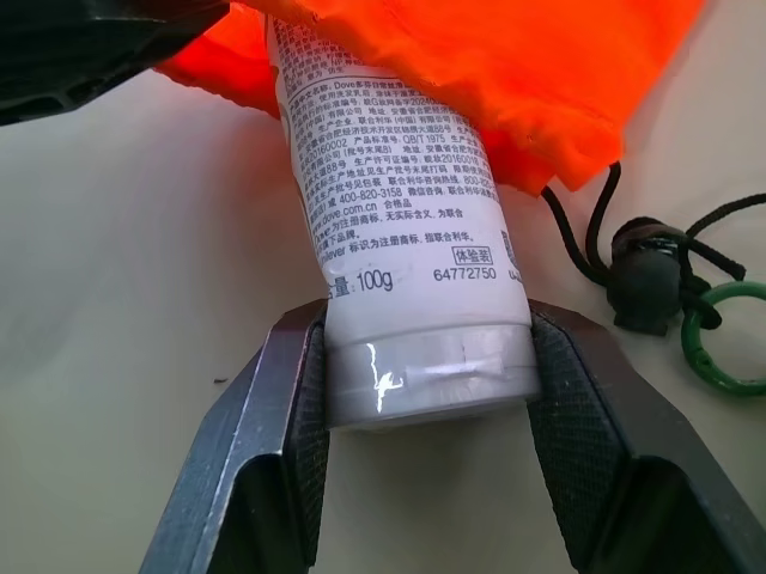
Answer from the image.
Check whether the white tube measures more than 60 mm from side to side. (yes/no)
No.
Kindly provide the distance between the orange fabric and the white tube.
About 49 mm apart.
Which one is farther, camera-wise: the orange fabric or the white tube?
My answer is the orange fabric.
